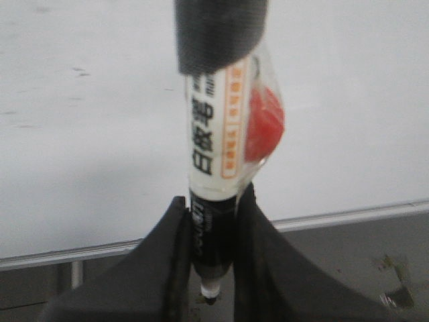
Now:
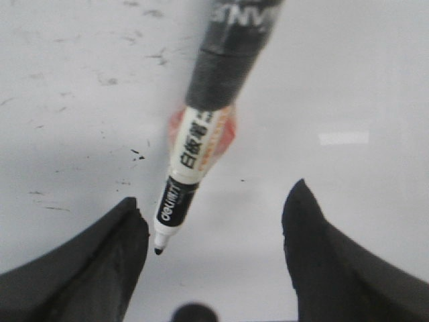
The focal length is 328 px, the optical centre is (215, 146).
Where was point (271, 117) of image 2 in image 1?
hidden
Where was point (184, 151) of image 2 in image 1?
moved
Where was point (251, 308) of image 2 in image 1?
hidden
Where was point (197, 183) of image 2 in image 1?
moved
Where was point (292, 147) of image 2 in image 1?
hidden
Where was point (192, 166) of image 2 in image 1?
moved
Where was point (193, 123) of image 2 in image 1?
moved
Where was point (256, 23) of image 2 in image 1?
out of view
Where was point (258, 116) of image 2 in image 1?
hidden
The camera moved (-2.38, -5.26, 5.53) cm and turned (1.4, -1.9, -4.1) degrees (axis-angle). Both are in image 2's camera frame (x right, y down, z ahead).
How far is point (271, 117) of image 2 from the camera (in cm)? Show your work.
In image 1: hidden, so can't triangulate
Estimated depth ≈ 14.7 cm
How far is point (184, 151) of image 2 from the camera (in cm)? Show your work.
In image 1: it moved, so can't triangulate
Estimated depth ≈ 12.8 cm
